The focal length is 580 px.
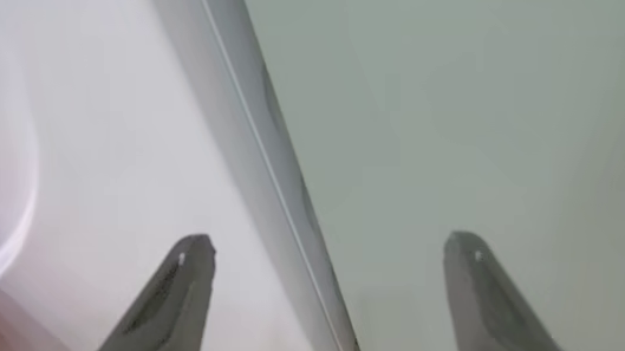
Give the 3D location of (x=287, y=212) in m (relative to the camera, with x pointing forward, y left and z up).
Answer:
(0.354, 0.015, -0.023)

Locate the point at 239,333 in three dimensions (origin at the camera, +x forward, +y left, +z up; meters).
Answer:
(0.419, 0.053, -0.116)

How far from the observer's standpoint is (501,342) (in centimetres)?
7.8

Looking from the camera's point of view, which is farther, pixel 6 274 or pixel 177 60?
pixel 6 274

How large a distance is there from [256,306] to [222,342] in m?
0.057

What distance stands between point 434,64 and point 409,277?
159 mm

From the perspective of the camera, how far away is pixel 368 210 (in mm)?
345

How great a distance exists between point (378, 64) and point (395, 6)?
0.098 feet

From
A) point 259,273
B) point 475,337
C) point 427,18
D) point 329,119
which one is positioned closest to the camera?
point 475,337

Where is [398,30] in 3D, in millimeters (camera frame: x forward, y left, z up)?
(269, -40, 66)

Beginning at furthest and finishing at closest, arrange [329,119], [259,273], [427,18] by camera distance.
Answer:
[259,273], [329,119], [427,18]

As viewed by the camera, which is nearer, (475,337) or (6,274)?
(475,337)

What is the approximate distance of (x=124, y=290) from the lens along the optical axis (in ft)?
1.289

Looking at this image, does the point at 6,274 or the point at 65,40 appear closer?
the point at 65,40

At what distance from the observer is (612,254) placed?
1.166 feet

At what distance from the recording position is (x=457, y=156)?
313mm

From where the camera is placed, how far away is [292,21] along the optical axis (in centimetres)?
27.0

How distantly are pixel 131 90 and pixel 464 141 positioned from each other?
171 millimetres

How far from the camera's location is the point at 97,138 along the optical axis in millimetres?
306

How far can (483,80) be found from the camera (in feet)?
0.928

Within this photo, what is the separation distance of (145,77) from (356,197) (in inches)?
5.28

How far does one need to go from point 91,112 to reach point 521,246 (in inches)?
10.24

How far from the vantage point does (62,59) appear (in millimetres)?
276
